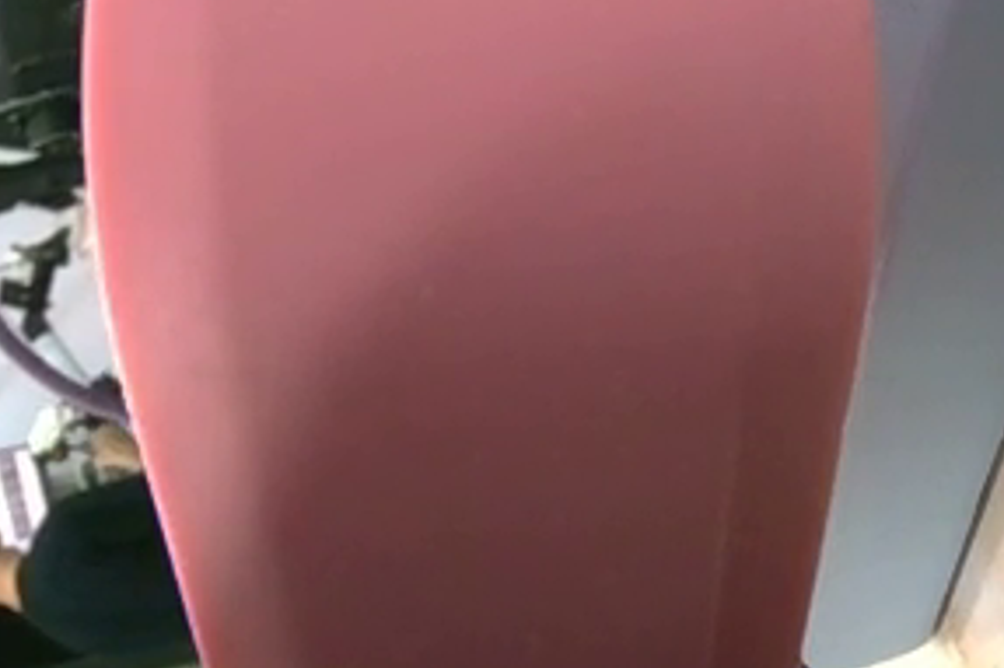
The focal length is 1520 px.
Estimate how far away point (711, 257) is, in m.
0.061
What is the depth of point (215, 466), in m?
0.063
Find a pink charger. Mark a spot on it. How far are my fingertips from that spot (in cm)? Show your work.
Where the fingertips would meet: at (527, 604), depth ≈ 14.9 cm
Pink charger: at (477, 43), depth ≈ 5.6 cm
Forward = object depth − fingertip depth = 5.6 − 14.9 = -9.3 cm
Right of the fingertips ≈ 0.1 cm
Down from the fingertips ≈ -3.4 cm
Distance = √(forward² + right² + down²) = √((-9.3)² + 0.1² + (-3.4)²) = 9.9 cm
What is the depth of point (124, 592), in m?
2.969
